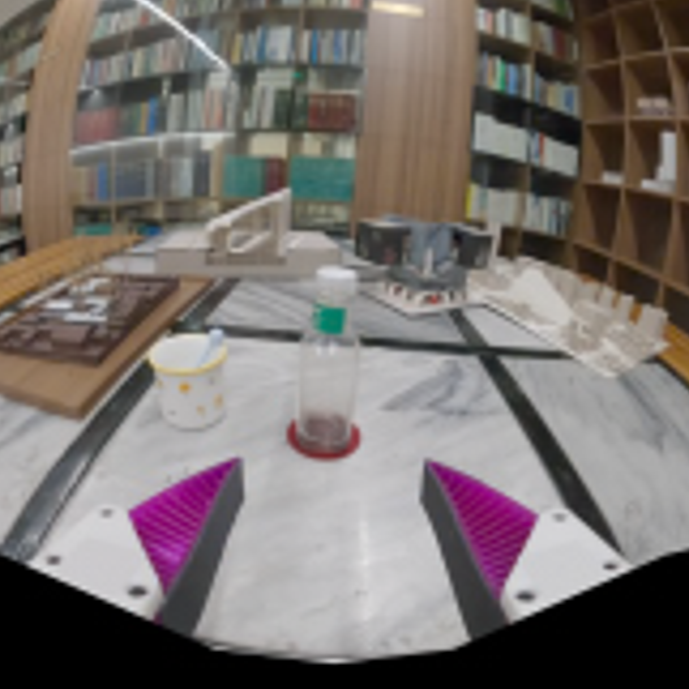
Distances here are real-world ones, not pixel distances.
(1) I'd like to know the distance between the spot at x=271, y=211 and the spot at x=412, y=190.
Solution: 1.53 metres.
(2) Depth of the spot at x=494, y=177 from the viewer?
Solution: 2.67 metres.
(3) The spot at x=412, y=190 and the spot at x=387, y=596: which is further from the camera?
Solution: The spot at x=412, y=190.
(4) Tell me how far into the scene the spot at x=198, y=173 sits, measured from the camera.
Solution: 2.28 metres.
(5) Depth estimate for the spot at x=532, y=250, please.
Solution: 2.79 metres.
